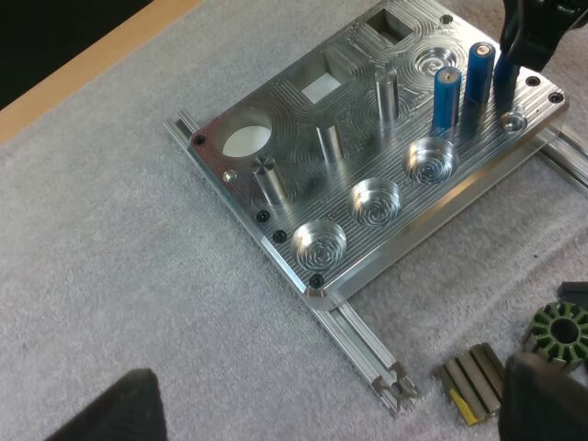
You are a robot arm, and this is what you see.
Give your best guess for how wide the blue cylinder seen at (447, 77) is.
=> 17 mm
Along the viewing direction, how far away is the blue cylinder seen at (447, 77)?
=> 383 mm
